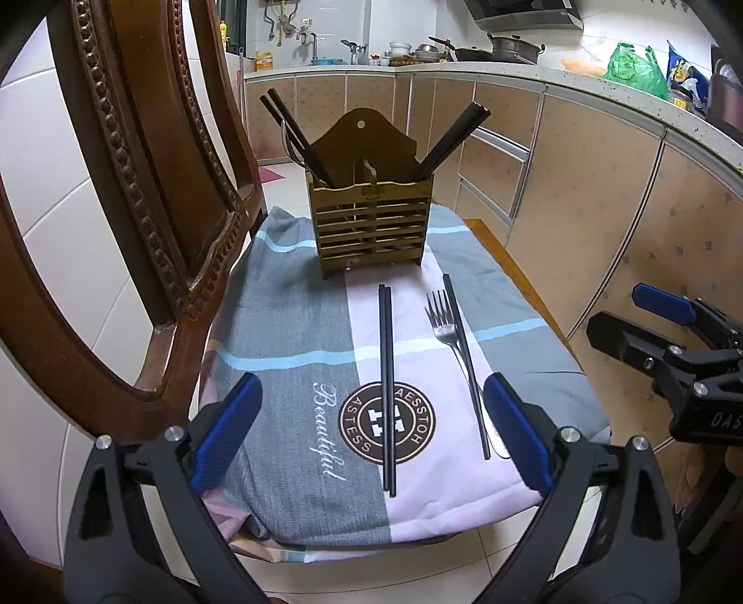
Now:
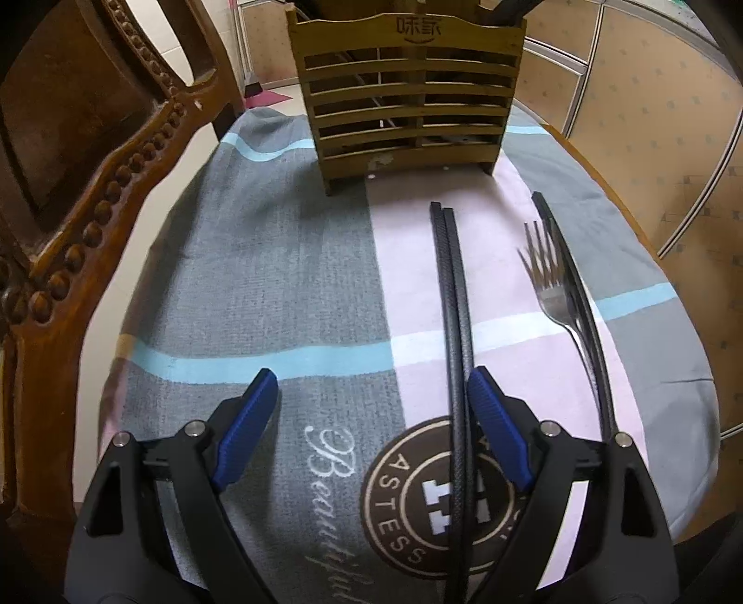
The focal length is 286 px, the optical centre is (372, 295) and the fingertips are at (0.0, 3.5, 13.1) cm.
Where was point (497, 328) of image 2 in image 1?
[408, 344]
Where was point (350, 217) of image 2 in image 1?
[336, 292]
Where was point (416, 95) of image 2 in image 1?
[372, 225]
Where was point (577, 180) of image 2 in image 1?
[479, 262]
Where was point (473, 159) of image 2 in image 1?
[407, 257]
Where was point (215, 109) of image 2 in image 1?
[254, 214]
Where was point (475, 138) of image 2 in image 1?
[408, 245]
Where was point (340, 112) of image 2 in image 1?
[332, 235]
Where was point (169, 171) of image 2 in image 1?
[237, 256]
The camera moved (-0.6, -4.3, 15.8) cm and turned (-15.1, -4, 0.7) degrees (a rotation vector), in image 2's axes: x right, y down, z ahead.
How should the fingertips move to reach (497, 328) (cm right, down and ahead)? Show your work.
Match in image 1: (408, 344)
Lens distortion: too large to triangulate
Estimated depth ≈ 13.7 cm
Right of the camera ≈ 6.5 cm
Down from the camera ≈ 1.7 cm
From the fingertips = (right, down, depth) - fingertips = (6.5, 1.7, 13.7) - (0.0, 3.5, 13.1) = (6.5, -1.8, 0.6) cm
Is that point where the fingertips would close? no
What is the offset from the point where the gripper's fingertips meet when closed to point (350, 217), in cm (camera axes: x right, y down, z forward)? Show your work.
Match in image 1: (336, 292)
Lens distortion: small
Corrected for the turn = (336, 292) rotated by (15.1, 4, -0.7) degrees = (355, 215)
Disparity in x = 355 - 350 = 5 px, too small to triangulate
Estimated depth ≈ 18.6 cm
Right of the camera = (x - centre x) × depth / focal length = (350 - 372) × 18.6 / 286 = -1.4 cm
Down from the camera = (y - centre y) × depth / focal length = (217 - 295) × 18.6 / 286 = -5.1 cm
From the fingertips = (right, down, depth) - fingertips = (-1.4, -5.1, 18.6) - (0.0, 3.5, 13.1) = (-1.4, -8.6, 5.5) cm
Is that point where the fingertips would close? no
